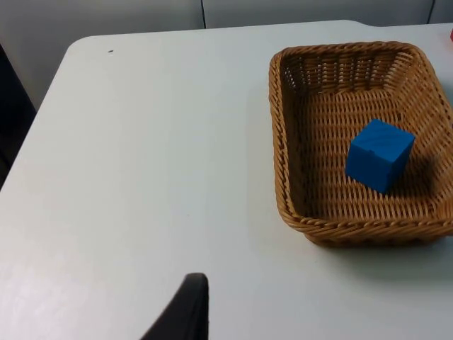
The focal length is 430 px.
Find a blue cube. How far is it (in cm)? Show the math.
Pixel: (378, 156)
Edge pixels: (365, 185), (390, 125)
Size in pixels = √((390 - 365)² + (185 - 125)²) = 65 px
Real size ≈ 7.1 cm
Depth = focal length × real size / size in pixels = 430 × 7.1 / 65 = 47.0 cm
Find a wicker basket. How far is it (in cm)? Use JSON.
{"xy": [329, 88], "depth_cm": 62.0}
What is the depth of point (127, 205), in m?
0.529
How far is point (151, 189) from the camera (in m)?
0.543
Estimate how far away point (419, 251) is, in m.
0.453
